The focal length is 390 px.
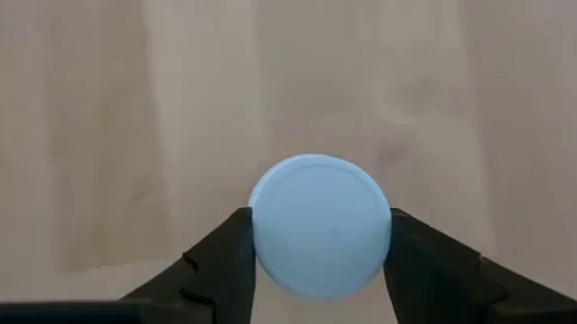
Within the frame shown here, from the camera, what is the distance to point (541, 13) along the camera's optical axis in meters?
0.182

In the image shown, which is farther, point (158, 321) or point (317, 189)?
point (317, 189)

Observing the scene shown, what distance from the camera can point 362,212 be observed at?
0.101m

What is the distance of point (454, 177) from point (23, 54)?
19.8cm

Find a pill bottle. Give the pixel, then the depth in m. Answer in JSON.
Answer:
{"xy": [321, 225], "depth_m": 0.101}

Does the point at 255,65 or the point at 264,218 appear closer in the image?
the point at 264,218

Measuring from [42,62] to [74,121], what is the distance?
0.030 metres

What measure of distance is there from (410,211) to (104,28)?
158 millimetres

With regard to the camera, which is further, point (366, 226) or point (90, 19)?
point (90, 19)

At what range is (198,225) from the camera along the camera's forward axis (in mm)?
166

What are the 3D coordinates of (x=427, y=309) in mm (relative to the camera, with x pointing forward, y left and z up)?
(77, -27, -29)

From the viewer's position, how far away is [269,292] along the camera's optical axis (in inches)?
6.50

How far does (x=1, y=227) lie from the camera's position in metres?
0.161

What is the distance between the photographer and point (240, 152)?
6.66 inches

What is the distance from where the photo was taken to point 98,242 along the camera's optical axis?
163 millimetres

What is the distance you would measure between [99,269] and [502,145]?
18.4 centimetres

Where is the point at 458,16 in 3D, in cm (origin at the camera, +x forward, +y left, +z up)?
(18.0, -7.8, 6.7)

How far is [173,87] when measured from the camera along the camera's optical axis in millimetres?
170
